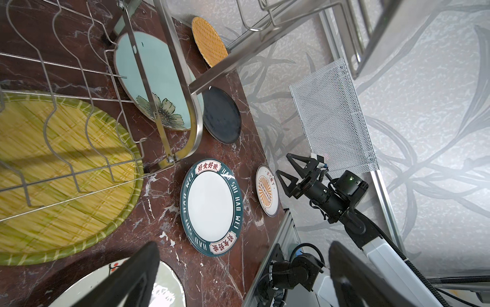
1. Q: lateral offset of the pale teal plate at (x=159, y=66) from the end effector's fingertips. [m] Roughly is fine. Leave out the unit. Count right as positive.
-0.18
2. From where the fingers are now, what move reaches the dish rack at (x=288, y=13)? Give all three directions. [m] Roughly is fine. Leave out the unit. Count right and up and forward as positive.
[0.04, 0.12, 0.12]
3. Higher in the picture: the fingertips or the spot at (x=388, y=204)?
the spot at (x=388, y=204)
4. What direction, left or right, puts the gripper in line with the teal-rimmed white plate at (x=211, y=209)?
left
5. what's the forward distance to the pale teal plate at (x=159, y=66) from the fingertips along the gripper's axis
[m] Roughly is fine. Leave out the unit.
0.36
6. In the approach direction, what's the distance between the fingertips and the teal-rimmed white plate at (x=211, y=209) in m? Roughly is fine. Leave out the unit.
0.24
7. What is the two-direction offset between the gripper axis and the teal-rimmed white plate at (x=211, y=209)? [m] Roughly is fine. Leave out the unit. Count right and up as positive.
[-0.07, -0.20]
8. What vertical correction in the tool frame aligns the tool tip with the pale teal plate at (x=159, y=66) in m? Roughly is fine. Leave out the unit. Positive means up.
0.08
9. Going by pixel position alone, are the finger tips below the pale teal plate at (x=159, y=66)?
yes
